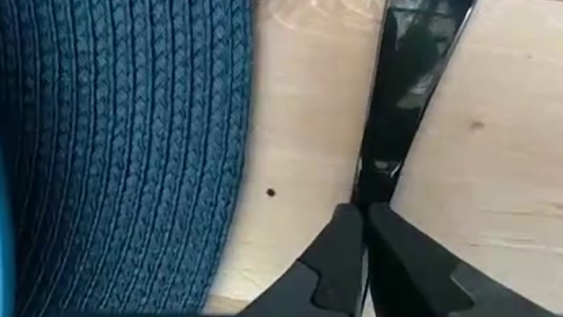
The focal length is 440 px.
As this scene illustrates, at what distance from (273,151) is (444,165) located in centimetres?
4.2

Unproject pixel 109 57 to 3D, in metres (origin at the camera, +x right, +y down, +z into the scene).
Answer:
(-0.041, -0.024, 0.108)

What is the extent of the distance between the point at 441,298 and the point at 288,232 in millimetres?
57

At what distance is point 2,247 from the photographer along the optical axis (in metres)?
0.108

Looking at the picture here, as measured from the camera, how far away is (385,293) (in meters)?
0.085

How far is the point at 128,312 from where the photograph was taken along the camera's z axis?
120 mm

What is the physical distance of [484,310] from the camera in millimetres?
56

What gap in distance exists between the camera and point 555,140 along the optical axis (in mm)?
97

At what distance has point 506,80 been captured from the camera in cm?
9.6

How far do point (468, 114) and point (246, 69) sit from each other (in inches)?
2.10

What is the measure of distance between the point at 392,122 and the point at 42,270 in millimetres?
96

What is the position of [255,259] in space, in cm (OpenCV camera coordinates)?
(-0.6, 2.6, 11.8)

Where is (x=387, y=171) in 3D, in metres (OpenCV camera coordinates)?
(0.026, 0.003, 0.105)

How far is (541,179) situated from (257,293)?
77mm

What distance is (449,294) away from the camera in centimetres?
6.1

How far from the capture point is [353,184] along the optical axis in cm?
10.8

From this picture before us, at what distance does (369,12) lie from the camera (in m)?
0.098
